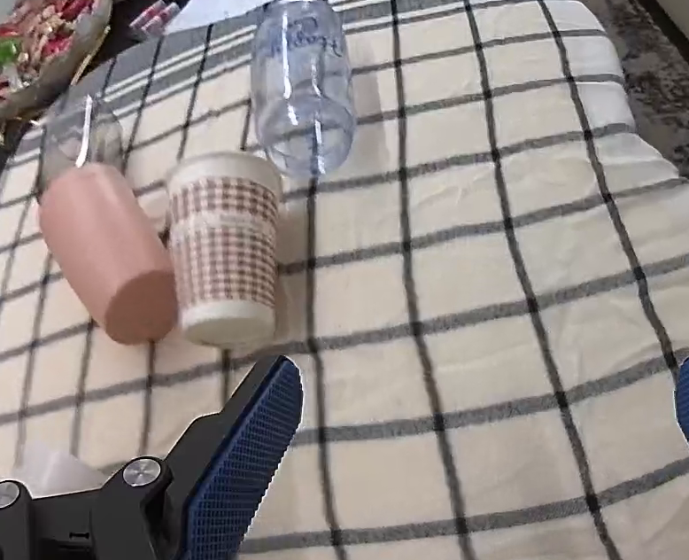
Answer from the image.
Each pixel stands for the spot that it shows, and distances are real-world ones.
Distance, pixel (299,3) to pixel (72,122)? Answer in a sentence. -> A straight line from pixel (299,3) to pixel (72,122) would be 20.8cm long.
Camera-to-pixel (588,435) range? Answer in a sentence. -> Looking through the camera, pixel (588,435) is about 22.9cm away.
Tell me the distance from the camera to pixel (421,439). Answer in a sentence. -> The estimated depth of pixel (421,439) from the camera is 25.5cm.
